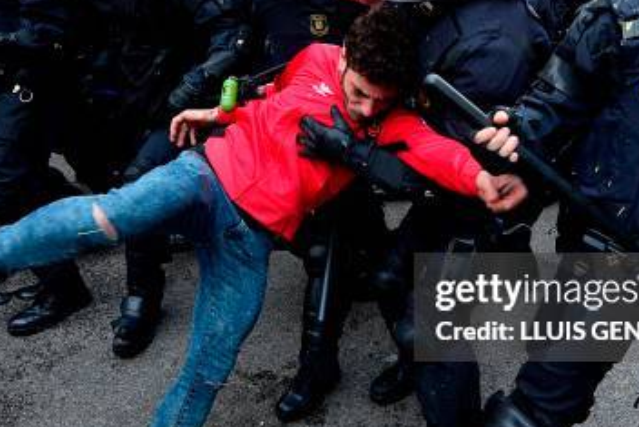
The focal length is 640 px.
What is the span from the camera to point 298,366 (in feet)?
9.85

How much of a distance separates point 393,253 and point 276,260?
69.8 inches

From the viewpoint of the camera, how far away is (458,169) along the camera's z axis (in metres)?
1.91

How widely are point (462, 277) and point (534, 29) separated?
87 centimetres

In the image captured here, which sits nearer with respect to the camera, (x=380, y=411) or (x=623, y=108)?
(x=623, y=108)

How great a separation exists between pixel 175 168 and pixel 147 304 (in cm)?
143

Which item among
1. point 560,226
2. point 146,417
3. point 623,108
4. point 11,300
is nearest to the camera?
point 623,108

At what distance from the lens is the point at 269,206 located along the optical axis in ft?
6.60

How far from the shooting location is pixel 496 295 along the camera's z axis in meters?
2.52

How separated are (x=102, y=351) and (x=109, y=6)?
174 cm

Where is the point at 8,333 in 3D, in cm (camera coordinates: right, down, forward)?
(-157, 60, 324)

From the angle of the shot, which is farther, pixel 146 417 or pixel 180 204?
pixel 146 417

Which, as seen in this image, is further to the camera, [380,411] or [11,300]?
[11,300]

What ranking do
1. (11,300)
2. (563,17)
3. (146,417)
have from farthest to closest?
(563,17)
(11,300)
(146,417)

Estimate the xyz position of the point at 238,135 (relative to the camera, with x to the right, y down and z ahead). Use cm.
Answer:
(-27, -26, 212)

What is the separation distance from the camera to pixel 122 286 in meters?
3.69

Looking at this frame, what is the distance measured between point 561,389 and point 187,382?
1.11 m

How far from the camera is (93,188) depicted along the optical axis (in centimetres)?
424

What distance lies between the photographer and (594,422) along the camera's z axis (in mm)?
2747

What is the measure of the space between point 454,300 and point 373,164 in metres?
0.61

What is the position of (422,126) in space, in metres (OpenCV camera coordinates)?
(0.33, -0.29, 2.07)

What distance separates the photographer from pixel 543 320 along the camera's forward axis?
198cm

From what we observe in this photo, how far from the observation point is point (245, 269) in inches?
80.4
